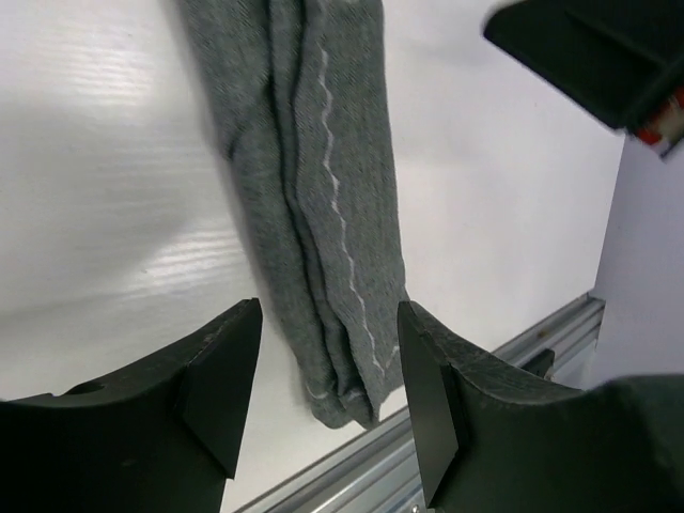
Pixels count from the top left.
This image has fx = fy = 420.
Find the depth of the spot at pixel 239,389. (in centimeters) Its depth is about 12.2 centimeters.
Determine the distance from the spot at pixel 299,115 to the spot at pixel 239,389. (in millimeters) 114 millimeters
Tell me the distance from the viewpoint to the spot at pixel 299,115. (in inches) Its depth is about 6.9 inches.
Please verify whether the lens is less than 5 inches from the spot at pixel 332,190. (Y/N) N.
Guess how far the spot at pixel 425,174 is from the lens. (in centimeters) It's about 28.5 centimeters away.
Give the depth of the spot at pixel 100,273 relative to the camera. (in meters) Approximately 0.162 meters.
